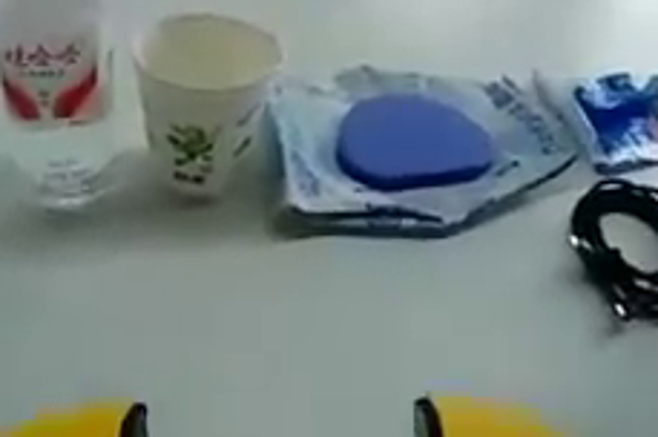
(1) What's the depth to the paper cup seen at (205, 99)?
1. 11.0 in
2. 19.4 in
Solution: 1
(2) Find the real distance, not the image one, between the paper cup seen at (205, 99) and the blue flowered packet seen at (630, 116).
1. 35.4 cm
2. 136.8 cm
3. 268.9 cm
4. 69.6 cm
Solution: 1
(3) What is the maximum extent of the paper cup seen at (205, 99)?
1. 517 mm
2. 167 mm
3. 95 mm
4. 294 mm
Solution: 3
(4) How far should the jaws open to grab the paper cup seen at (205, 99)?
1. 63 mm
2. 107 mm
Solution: 1
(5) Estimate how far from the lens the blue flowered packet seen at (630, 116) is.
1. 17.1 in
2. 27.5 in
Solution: 1
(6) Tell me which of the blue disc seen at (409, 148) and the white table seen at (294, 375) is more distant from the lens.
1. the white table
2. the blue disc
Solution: 2
